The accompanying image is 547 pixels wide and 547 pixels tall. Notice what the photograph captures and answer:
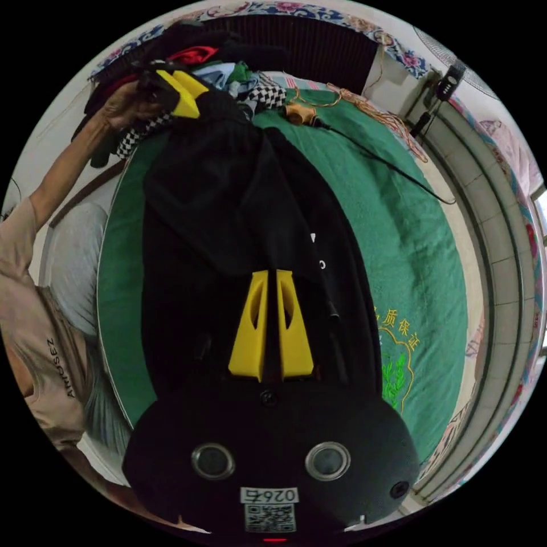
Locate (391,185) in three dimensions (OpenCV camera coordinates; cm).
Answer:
(27.9, -22.3, 28.3)

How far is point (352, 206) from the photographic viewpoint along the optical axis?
0.269 metres

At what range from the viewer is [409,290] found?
0.243 m

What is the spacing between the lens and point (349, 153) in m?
0.301

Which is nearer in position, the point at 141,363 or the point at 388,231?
the point at 141,363

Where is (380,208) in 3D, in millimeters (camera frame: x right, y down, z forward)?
(224, -149, 274)

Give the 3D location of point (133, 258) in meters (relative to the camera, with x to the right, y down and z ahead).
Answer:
(-0.253, -0.036, 0.219)

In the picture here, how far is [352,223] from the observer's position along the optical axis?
0.857 feet

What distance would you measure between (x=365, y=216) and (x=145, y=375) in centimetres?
48.7

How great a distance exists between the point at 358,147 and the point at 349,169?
12.3cm

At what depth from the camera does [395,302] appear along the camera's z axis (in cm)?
23.7

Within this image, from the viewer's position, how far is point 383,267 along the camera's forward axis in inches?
9.80

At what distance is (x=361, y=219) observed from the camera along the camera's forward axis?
0.870ft

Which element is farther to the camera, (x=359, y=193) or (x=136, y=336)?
(x=359, y=193)

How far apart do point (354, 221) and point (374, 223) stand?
0.045 metres

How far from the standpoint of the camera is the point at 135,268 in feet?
0.711

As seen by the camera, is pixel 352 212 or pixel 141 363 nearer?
pixel 141 363

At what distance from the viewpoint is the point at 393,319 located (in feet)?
0.760

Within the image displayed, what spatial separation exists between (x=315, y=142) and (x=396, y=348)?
0.481 m

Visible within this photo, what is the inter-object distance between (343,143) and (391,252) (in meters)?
0.312

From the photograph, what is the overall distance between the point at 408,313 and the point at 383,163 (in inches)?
14.52
